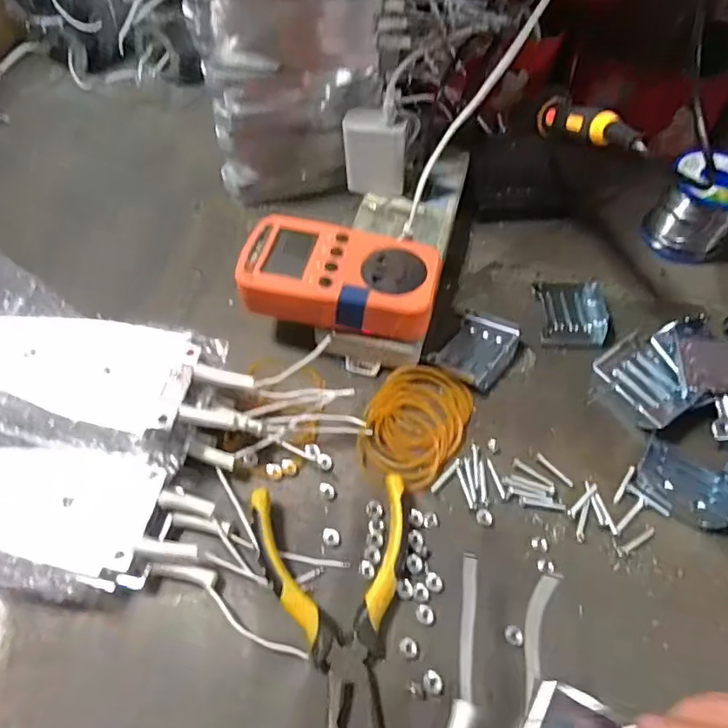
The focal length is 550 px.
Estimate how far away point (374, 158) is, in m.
0.416
